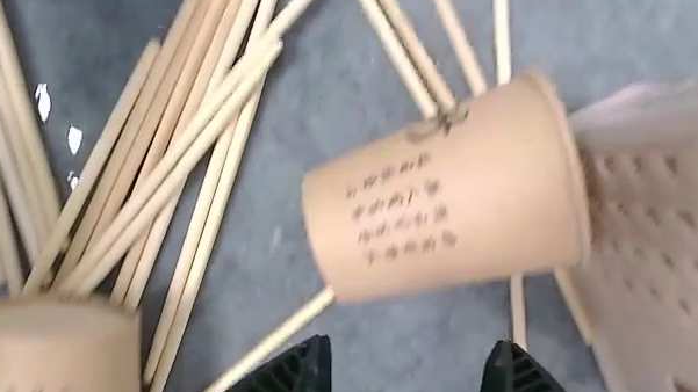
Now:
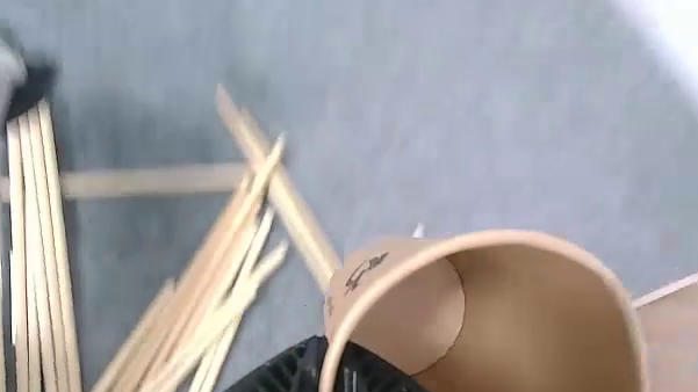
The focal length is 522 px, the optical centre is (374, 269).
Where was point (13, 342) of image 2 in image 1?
out of view
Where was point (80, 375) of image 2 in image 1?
[53, 170]
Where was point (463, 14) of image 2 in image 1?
out of view
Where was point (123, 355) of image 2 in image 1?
[103, 142]
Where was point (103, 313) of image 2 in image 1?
[68, 82]
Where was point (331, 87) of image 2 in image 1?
out of view
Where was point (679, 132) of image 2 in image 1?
out of view
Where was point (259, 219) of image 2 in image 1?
out of view
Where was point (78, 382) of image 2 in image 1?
[50, 179]
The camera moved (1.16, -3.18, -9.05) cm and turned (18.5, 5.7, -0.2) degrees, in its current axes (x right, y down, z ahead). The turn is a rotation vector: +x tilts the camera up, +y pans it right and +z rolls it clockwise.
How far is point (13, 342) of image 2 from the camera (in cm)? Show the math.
In image 1: out of view, so can't triangulate
Depth ≈ 28.7 cm
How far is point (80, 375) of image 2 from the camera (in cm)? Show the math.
In image 1: (53, 170)
Lens distortion: small
Without the rotation = (53, 170) rotated by (-18.5, -5.7, 0.2) degrees = (-20, 338)
Parallax in x = -20 - 80 = -100 px
Pixels from centre = -20 - 374 = -394 px
Depth = (focal length * move right - pixels from centre * move ahead) / parallax = (522 * 1.16 - (-394) * (-9.05)) / (-100) = (605.52 - 3565.7) / (-100) = -2960.18 / (-100) = 29.6 cm
